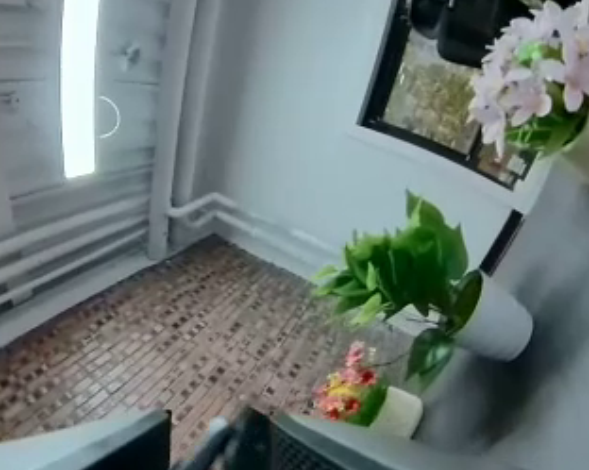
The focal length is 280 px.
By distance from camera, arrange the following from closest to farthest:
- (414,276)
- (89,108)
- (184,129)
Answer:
(414,276) < (89,108) < (184,129)

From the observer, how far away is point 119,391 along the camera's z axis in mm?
1089

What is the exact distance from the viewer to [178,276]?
198.9cm

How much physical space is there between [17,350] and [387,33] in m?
2.94

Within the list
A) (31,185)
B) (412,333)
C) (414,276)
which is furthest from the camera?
(412,333)

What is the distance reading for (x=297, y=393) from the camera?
147.8 cm

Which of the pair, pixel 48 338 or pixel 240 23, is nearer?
pixel 48 338

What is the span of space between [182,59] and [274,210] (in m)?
1.31

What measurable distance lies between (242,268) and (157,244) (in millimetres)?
726

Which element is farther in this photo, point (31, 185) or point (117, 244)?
point (117, 244)

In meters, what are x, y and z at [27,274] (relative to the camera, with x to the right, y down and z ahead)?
(-1.566, 0.194, 1.219)

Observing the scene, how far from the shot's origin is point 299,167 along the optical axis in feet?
7.12

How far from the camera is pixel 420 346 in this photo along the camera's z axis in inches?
13.57

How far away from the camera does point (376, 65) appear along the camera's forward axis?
1813 millimetres

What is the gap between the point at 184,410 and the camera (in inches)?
45.26

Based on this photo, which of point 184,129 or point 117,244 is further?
point 184,129

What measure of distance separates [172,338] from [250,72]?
1.99 meters

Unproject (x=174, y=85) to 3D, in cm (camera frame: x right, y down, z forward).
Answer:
(-77.6, -106.2, 178.2)

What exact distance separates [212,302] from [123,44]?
188.9 cm

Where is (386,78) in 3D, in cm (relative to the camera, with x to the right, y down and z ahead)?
(65.7, -107.4, 192.1)

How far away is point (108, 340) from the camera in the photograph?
130.4 centimetres

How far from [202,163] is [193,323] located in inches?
55.86

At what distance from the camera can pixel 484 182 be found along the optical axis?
5.953 ft
